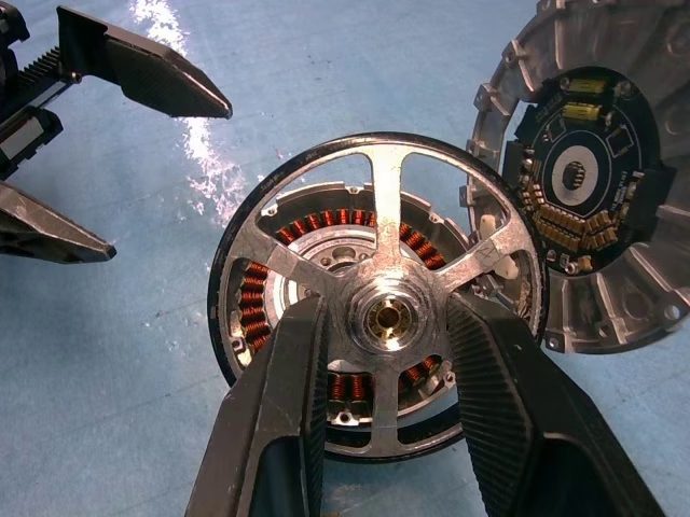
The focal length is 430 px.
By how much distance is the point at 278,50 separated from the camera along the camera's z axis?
0.290 meters

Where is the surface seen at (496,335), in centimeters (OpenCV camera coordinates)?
(2.8, 1.4, 7.6)

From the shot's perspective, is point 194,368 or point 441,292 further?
point 194,368

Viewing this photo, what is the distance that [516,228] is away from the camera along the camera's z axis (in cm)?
10.6

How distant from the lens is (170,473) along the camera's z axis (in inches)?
5.75

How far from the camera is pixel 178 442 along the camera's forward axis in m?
0.152

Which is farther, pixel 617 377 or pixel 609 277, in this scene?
pixel 617 377

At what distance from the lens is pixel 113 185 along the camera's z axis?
22.0 centimetres

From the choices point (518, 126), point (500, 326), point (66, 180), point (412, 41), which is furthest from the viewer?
point (412, 41)

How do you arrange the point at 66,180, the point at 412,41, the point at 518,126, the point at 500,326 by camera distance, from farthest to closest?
the point at 412,41 → the point at 66,180 → the point at 518,126 → the point at 500,326

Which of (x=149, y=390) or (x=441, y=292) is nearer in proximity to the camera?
(x=441, y=292)

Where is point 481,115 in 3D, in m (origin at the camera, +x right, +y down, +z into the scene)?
(0.049, -0.050, 0.147)

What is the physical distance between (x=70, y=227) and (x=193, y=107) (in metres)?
0.073

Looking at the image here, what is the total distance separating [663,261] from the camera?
0.304 ft

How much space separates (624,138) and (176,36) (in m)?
0.299

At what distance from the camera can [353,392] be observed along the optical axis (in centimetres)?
11.3

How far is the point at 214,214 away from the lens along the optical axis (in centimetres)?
21.1

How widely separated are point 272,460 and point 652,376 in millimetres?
170

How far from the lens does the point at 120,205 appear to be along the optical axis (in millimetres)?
214

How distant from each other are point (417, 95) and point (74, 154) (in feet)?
0.664

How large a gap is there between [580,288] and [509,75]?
0.070 m

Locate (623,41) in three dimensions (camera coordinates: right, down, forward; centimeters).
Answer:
(6.6, -5.1, 9.8)

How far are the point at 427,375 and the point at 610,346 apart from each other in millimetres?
45
